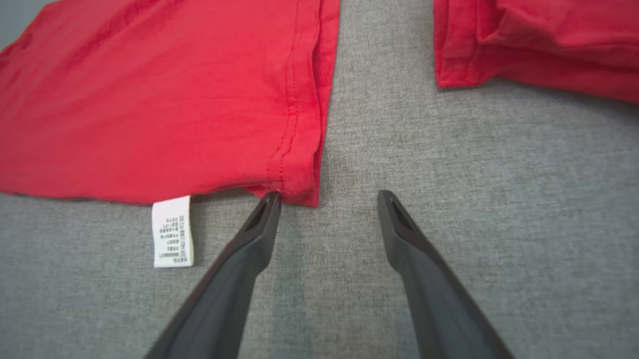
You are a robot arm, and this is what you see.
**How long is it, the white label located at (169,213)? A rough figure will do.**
30 mm.

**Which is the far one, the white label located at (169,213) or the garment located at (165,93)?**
The garment.

